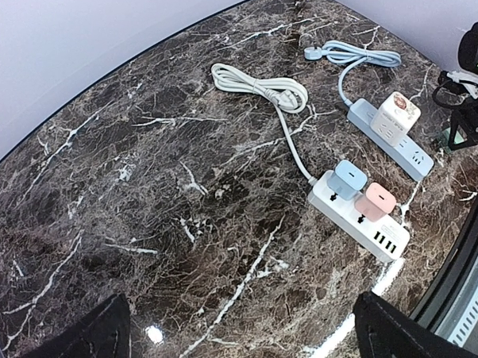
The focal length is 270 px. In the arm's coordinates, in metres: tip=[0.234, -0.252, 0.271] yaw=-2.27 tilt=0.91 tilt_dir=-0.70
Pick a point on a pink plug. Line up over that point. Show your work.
Pink plug: pixel (376, 203)
Going straight down, the gripper lands at: (244, 305)
Offset right in the image: about 0.164 m
Offset up in the image: about 0.108 m
Image right, in the arm's axes = (cos(yaw), sin(yaw)) = (cos(-2.27), sin(-2.27)) = (-0.644, -0.765)
Image up, in the arm's axes = (-sin(yaw), cos(yaw)) = (0.765, -0.644)
Move = offset right * image right + offset up * image up = 0.164 * (-0.644, -0.765) + 0.108 * (0.765, -0.644) = (-0.023, -0.195) m
Target = tip + move = (0.234, -0.252) + (-0.023, -0.195) = (0.211, -0.447) m
Length of the move = sqrt((-0.023)^2 + (-0.195)^2) = 0.196 m
Lined up to begin with (within 0.02 m)? 0.196 >= 0.02, so no
